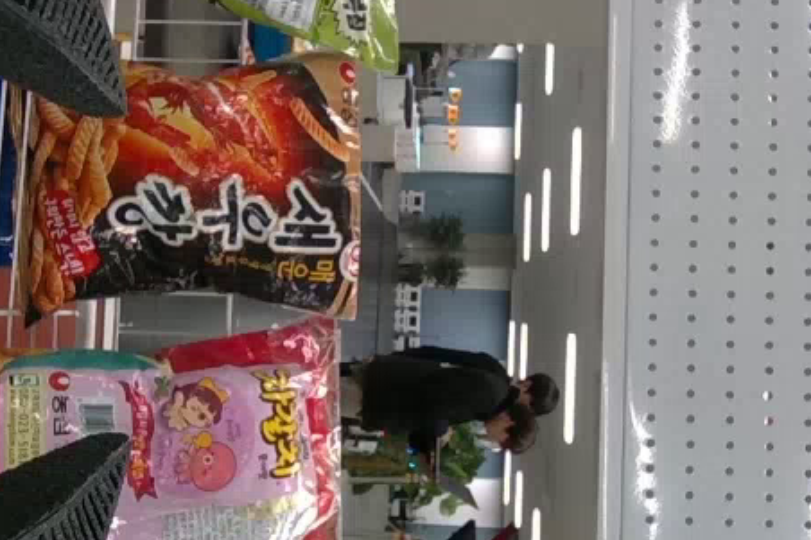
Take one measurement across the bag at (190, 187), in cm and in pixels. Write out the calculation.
Actual size: about 18.8 cm
Edges: (26, 190), (358, 185)
Size in pixels = sqrt((358 - 26)^2 + (190 - 185)^2) = 332 px
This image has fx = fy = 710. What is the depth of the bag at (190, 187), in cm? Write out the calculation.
Depth = focal length * actual size / size in pixels = 710 * 18.8 / 332 = 40.2 cm
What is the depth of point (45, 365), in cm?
36.4
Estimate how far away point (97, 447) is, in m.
0.157
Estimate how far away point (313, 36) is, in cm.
43.3
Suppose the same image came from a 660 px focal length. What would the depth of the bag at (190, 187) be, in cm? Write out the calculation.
Depth = focal length * actual size / size in pixels = 660 * 18.8 / 332 = 37.4 cm
